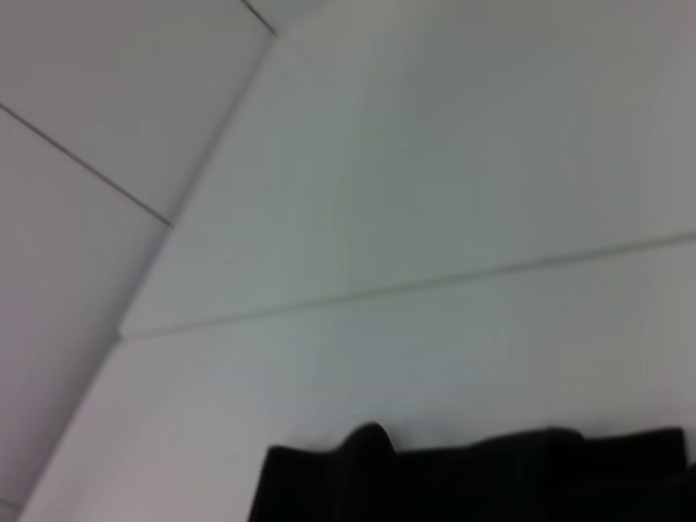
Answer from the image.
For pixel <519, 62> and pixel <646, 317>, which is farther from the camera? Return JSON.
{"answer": "pixel <519, 62>"}
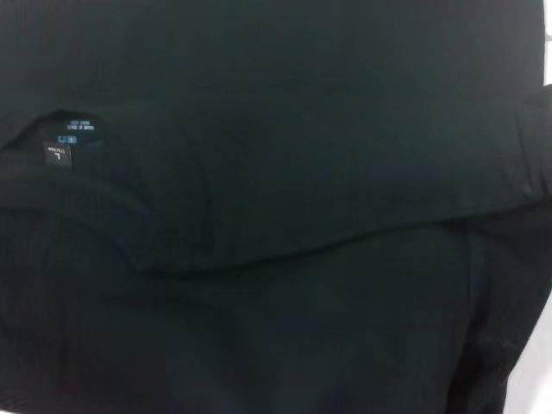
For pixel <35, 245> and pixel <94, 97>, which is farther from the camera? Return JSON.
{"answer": "pixel <94, 97>"}
